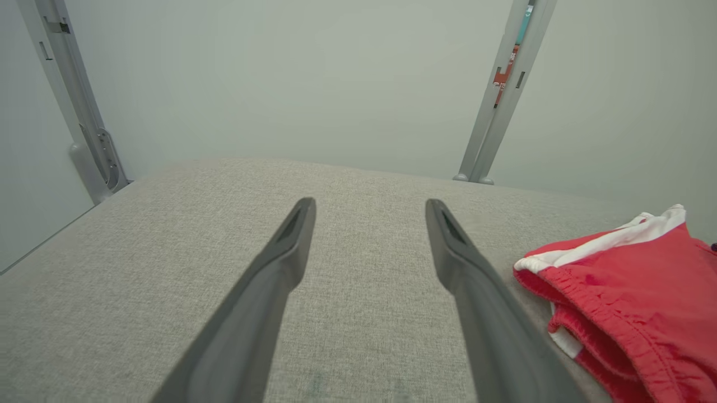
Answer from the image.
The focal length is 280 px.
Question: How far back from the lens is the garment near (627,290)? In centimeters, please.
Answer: 18.1

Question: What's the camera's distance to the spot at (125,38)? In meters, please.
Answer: 0.600

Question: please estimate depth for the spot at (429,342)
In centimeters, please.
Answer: 18.3

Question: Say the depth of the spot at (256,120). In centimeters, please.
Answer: 67.8

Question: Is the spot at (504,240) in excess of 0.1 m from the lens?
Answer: yes

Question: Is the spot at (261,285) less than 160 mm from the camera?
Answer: yes

